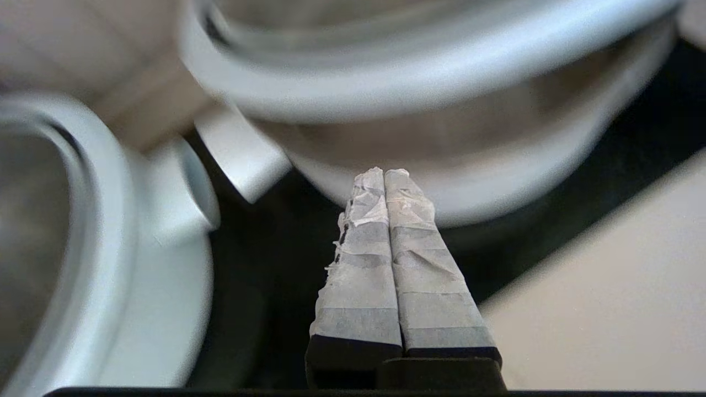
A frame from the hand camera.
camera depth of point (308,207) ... 13.9 inches
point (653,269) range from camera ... 10.5 inches
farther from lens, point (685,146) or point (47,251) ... Point (47,251)
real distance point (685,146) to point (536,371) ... 9.0 inches
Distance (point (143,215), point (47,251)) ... 7.9 inches
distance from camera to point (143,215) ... 10.9 inches
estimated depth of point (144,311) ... 10.4 inches
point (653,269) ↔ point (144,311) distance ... 14.9 inches
